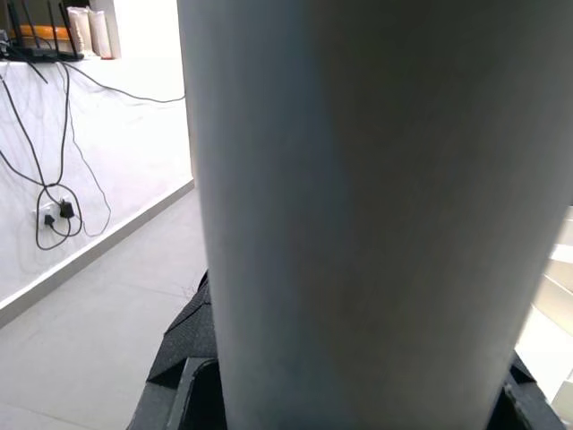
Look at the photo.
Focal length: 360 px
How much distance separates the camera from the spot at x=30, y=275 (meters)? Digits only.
1.200

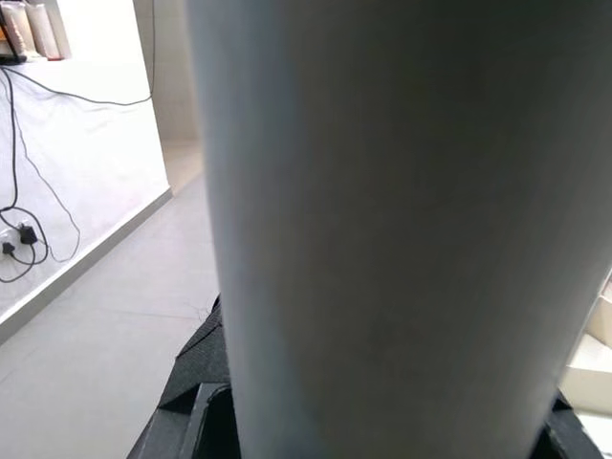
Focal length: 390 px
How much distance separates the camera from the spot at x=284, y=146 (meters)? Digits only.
0.044

